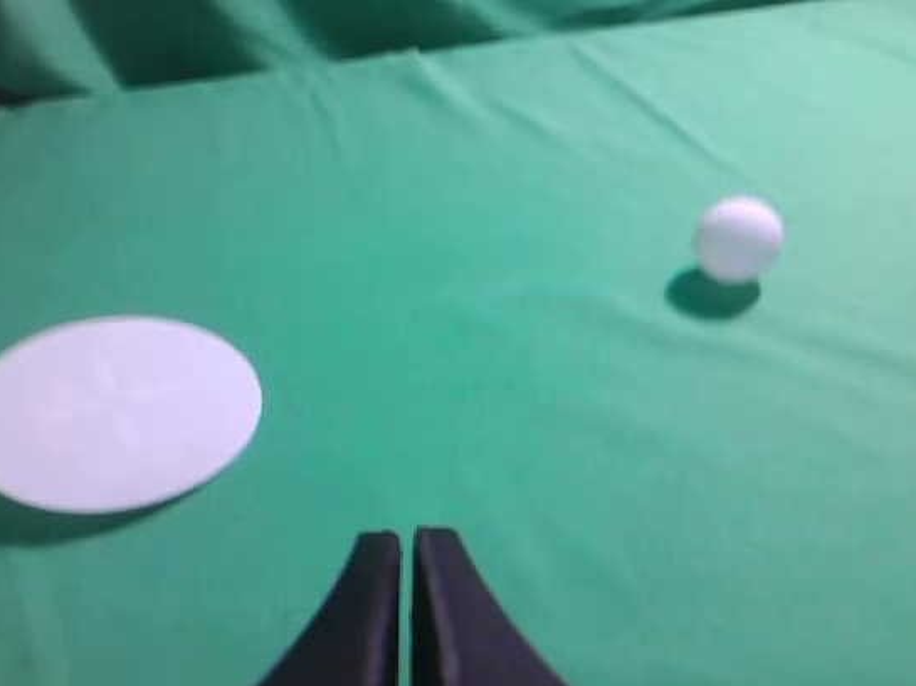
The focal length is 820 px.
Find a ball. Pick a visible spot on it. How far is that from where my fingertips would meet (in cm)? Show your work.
Where the fingertips would meet: pixel (410, 593), depth ≈ 12.0 cm
Ball: pixel (740, 231), depth ≈ 37.6 cm
Ahead = object depth - fingertip depth = 37.6 - 12.0 = 25.6 cm
Right of the fingertips ≈ 15.4 cm
Down from the fingertips ≈ -9.7 cm
Total distance = √(ahead² + right² + down²) = √(25.6² + 15.4² + (-9.7)²) = 31.4 cm
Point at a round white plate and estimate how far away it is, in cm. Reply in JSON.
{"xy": [110, 412], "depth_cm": 33.8}
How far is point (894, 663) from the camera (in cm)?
24.6
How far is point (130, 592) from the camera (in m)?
0.277
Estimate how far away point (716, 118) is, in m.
0.557
